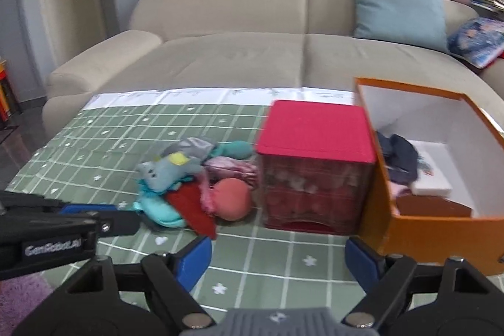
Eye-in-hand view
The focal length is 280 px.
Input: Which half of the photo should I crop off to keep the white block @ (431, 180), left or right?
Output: left
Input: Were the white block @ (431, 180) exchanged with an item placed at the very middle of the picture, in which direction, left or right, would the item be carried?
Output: right
